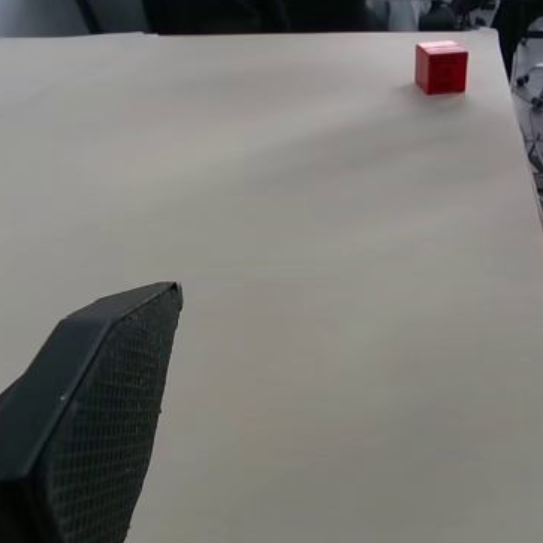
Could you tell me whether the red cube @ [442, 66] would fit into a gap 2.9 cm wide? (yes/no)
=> no
